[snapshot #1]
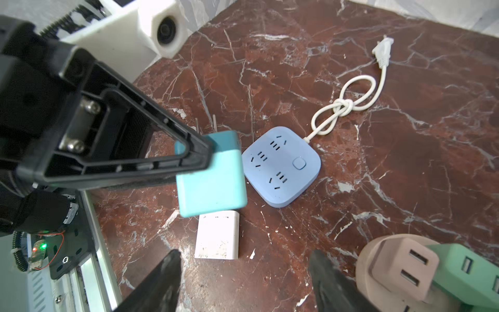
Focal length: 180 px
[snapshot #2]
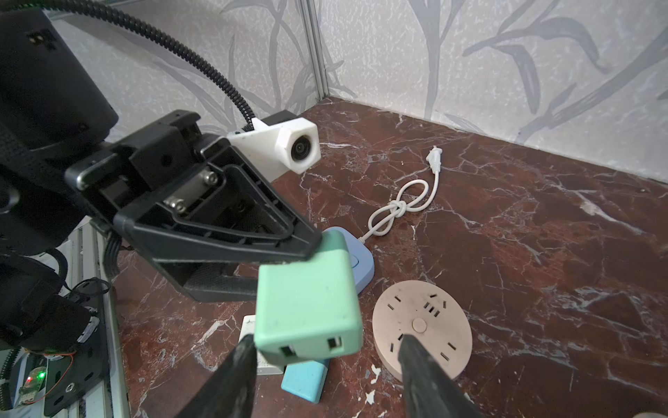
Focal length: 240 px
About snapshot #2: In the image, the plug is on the right.
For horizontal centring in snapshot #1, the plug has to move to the left.
